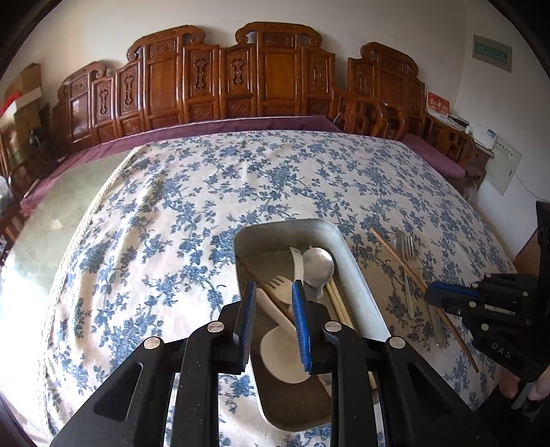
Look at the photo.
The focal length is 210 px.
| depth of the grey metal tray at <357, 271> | 0.204 m |
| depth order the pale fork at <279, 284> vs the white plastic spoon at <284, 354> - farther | The pale fork |
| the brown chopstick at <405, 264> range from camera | 0.265 m |
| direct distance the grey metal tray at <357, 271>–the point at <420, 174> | 0.506 m |
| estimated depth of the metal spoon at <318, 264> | 0.244 m |
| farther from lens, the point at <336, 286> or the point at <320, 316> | The point at <336, 286> |
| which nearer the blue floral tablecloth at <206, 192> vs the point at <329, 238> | The point at <329, 238> |
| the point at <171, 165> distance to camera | 0.445 m |
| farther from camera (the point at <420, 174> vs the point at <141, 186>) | The point at <420, 174> |
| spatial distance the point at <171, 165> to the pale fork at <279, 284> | 0.400 m |
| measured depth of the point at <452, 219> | 0.363 m |
